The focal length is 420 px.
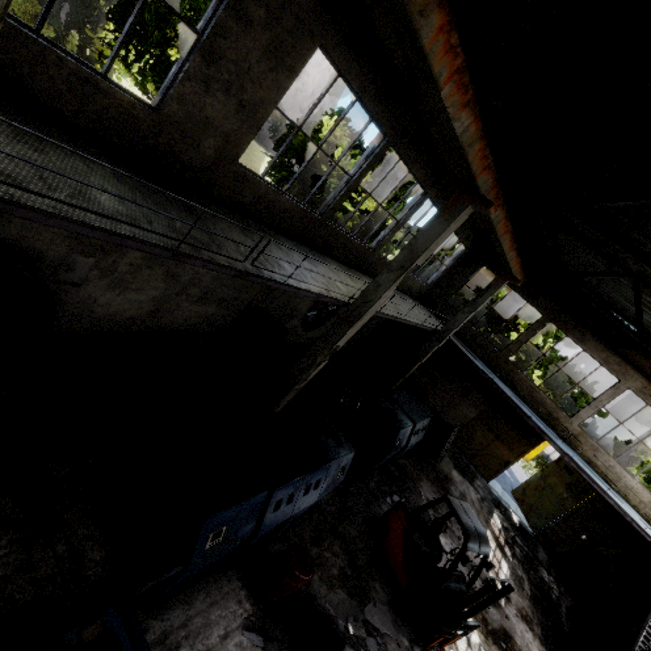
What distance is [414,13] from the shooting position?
457 centimetres

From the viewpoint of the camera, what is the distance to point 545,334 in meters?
42.3

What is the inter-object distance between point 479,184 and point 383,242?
249 inches

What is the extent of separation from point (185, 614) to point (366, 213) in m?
19.5

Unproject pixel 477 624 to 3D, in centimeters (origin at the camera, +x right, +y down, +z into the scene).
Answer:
(331, 661, 957)

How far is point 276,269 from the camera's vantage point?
8.18 m

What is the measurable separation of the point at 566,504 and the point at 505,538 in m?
4.58

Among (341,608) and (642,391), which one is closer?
(341,608)

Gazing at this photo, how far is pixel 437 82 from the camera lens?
5674mm

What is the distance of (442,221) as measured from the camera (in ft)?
32.0

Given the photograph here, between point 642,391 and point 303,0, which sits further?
point 642,391

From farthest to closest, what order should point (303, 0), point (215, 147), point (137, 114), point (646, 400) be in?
point (646, 400), point (215, 147), point (303, 0), point (137, 114)

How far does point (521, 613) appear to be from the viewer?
13862 millimetres

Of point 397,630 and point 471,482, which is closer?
point 397,630

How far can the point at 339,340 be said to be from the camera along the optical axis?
10696 mm

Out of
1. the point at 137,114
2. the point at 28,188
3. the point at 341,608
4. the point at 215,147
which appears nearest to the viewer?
the point at 28,188

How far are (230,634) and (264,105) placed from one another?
357 inches

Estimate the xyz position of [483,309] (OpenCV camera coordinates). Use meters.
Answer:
(9.04, -0.97, 25.23)

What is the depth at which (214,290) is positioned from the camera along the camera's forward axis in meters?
10.9

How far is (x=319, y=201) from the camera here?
843 inches

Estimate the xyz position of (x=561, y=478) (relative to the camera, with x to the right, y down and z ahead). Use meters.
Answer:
(11.37, 7.45, 21.45)

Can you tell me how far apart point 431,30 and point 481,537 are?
10011 millimetres

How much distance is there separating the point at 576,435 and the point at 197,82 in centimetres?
2074
